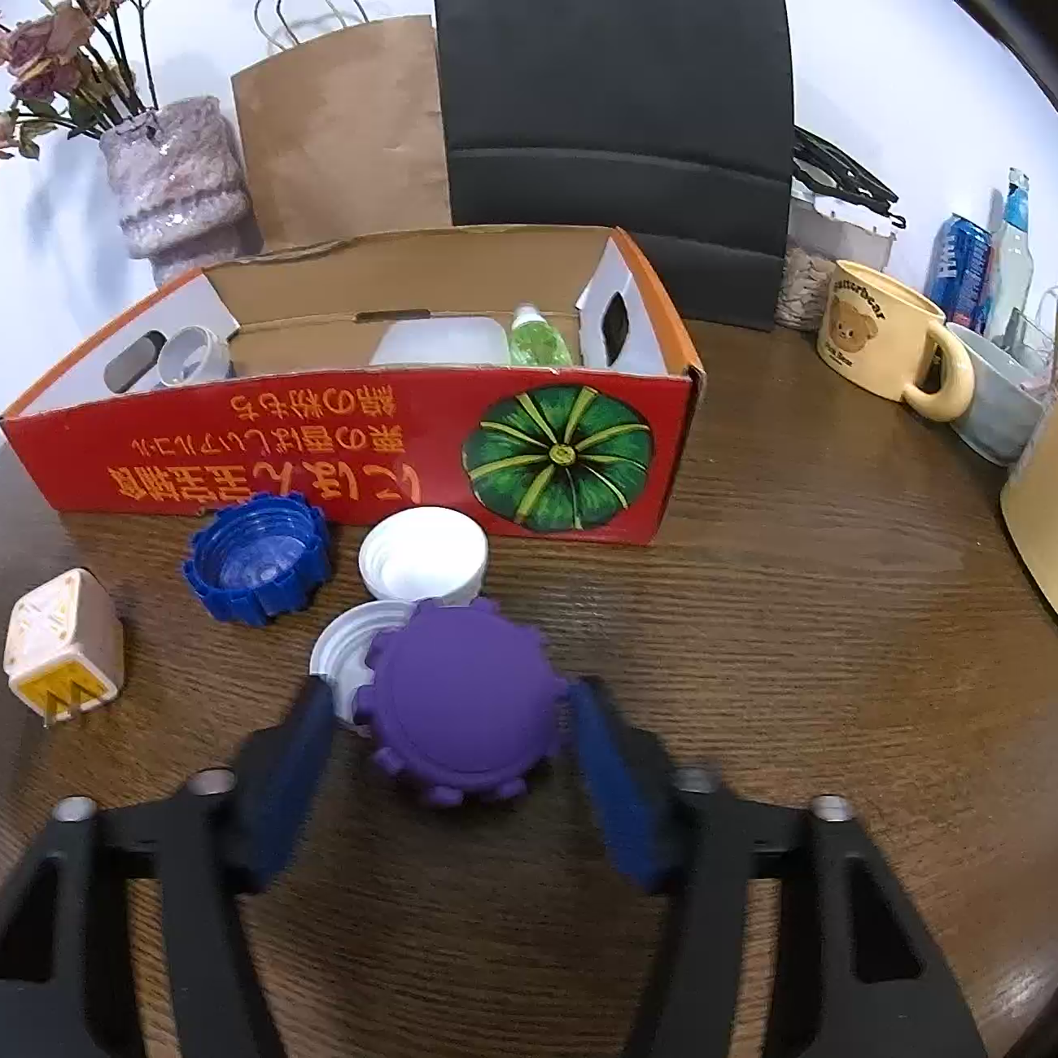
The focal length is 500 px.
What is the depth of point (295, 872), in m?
0.107
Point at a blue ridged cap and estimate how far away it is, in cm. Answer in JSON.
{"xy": [258, 561], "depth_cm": 17.2}
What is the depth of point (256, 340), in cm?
34.4
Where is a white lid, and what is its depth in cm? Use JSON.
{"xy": [343, 658], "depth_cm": 13.6}
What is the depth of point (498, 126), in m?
0.250
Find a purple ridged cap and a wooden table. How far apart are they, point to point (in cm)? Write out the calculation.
Purple ridged cap: pixel (461, 701), depth ≈ 11.0 cm
Wooden table: pixel (828, 649), depth ≈ 13.2 cm
Gap in the image plane ≈ 12.5 cm
Depth gap = 13.2 − 11.0 = 2.2 cm
Total distance = √(gap in the image plane² + depth gap²) = √(12.5² + 2.2²) = 12.7 cm
